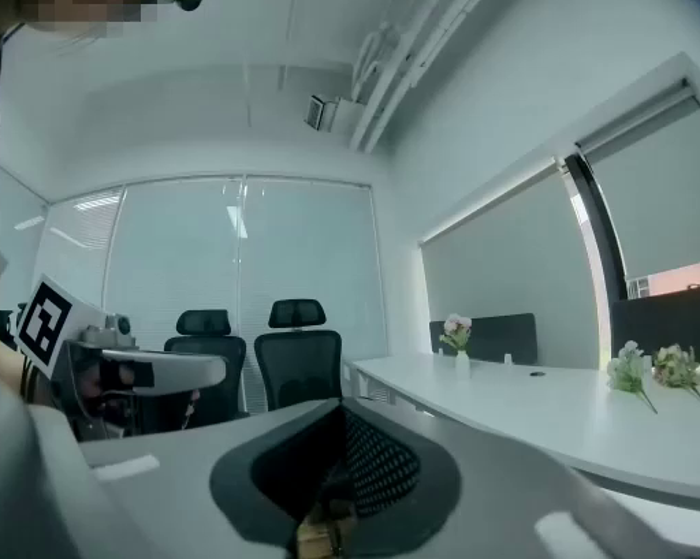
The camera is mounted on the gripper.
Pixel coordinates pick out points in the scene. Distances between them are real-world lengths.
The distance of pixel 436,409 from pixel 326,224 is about 152.2 cm.
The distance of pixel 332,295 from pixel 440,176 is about 120.6 cm.
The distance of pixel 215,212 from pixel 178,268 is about 51.4 cm.
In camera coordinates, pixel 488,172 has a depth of 99.1 cm.
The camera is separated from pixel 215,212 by 143.9 cm.
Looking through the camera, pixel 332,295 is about 159.4 cm away.
